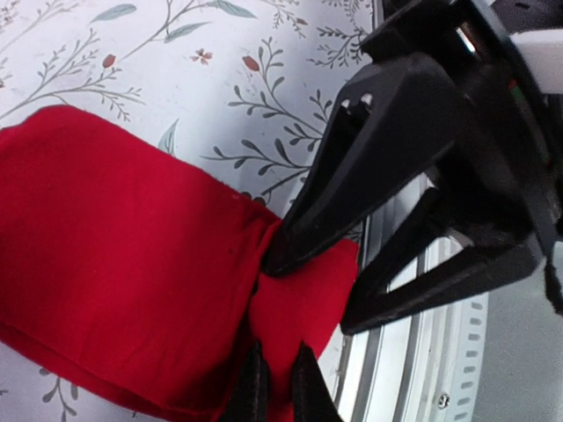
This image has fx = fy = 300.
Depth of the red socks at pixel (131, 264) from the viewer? Roughly 0.090 metres
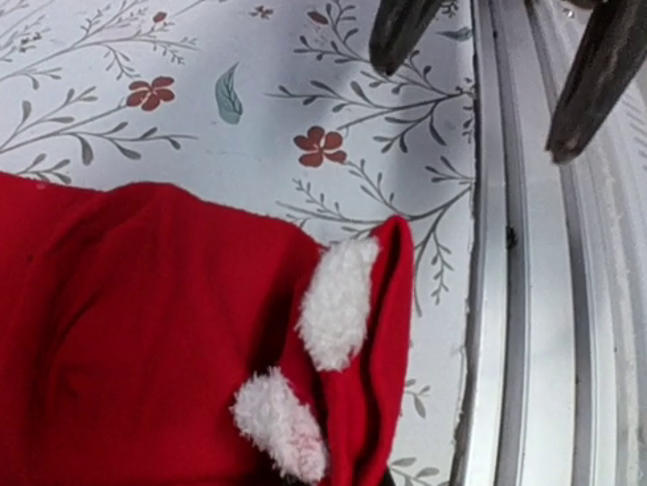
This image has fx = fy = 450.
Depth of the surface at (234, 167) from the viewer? Roughly 0.137 metres
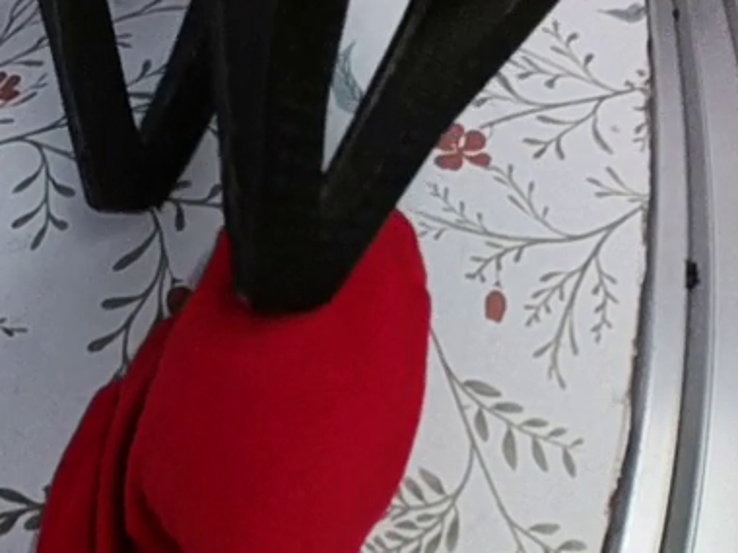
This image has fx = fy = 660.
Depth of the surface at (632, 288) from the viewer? Roughly 0.162 metres
